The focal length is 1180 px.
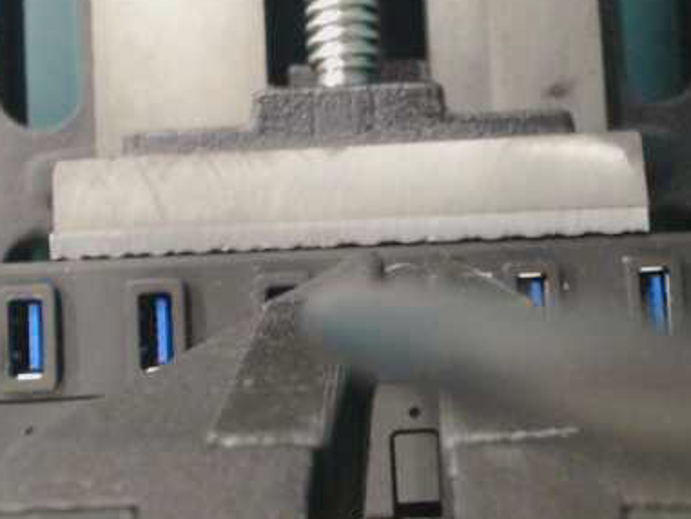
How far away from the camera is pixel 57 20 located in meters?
0.260

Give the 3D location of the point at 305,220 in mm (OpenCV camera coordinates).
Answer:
(-7, -7, 199)

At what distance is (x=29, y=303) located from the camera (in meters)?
0.198

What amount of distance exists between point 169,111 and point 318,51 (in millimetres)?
33

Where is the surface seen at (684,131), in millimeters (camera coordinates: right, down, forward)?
(71, -27, 242)

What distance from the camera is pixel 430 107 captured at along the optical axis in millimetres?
206

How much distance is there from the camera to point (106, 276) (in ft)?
0.649

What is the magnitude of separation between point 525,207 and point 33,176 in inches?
4.14

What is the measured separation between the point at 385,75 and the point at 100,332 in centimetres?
7.1

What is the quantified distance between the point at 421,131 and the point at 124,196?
2.03 inches

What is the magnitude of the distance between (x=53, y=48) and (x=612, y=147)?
0.416 feet

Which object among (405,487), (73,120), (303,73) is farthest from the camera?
(73,120)

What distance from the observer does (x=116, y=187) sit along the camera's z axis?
7.88 inches

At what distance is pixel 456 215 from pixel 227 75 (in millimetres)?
56

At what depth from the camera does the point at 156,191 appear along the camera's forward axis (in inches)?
7.88

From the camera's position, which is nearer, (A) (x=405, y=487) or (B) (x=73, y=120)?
(A) (x=405, y=487)

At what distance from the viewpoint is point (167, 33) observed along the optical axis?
0.227 m

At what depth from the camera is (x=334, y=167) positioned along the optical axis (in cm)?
20.0

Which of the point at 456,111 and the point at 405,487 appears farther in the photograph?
the point at 456,111

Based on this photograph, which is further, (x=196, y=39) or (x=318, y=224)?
(x=196, y=39)

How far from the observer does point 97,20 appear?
228 mm

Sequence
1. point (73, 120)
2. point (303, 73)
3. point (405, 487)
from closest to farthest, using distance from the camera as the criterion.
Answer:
point (405, 487), point (303, 73), point (73, 120)

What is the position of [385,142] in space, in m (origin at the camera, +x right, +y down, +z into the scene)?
(0.007, -0.020, 0.201)
